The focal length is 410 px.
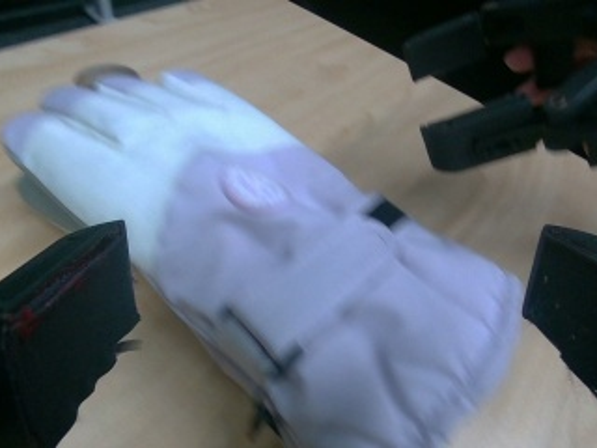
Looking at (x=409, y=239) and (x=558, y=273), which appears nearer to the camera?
(x=558, y=273)

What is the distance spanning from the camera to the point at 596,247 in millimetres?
78

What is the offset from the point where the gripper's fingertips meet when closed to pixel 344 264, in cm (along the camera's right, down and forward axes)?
(1.0, 0.8, 4.0)

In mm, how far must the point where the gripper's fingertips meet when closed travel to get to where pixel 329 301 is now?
35

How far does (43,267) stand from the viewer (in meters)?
0.066

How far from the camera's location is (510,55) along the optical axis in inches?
8.05

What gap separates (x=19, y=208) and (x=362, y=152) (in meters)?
0.232

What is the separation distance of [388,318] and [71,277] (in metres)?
0.109

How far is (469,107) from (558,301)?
33.8 centimetres

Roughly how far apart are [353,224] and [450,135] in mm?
52

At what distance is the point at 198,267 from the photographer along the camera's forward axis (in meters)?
0.155

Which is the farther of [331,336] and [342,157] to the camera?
[342,157]

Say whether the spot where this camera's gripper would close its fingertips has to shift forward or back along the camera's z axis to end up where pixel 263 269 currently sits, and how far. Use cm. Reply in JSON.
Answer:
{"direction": "forward", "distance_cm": 3.7}

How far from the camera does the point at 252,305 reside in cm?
13.9

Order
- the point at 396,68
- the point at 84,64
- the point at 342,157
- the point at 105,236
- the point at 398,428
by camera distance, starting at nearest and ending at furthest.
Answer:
the point at 105,236 → the point at 398,428 → the point at 342,157 → the point at 84,64 → the point at 396,68

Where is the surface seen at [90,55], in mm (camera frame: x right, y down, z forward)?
(-181, -147, 347)

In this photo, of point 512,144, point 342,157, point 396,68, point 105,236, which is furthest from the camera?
point 396,68

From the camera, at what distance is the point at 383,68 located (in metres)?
0.403

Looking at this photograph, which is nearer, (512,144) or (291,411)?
(291,411)

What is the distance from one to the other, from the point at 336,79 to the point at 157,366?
0.964 ft

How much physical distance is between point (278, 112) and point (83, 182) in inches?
7.45

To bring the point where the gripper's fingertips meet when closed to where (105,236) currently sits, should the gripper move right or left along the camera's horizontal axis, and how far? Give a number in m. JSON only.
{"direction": "left", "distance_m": 0.045}

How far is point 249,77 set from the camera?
358mm

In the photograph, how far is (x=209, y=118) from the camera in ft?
0.656

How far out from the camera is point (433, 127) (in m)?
0.164

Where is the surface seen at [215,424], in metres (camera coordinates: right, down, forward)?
(-0.037, 0.088, 0.177)

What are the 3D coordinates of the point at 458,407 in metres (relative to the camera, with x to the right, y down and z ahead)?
(0.051, 0.059, 0.129)
